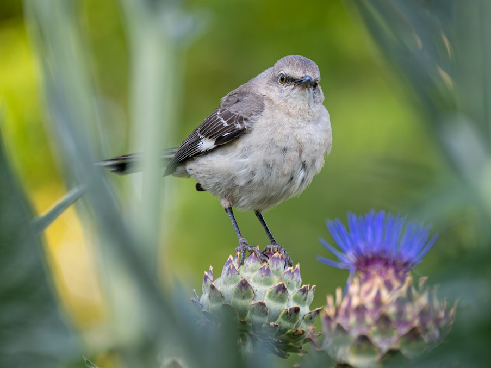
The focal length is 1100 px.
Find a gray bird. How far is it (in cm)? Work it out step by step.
Pixel: (255, 143)
Endpoints: (196, 188), (322, 94)
Apparent size = sqrt((322 - 196)^2 + (188 - 94)^2) = 157 px
Actual size: about 9.8 cm
Distance from the camera = focal length * actual size / apparent size = 1100 * 9.8 / 157 = 68.7 cm
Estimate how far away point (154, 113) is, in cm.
64.8
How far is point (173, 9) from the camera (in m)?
0.661
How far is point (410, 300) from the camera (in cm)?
45.7
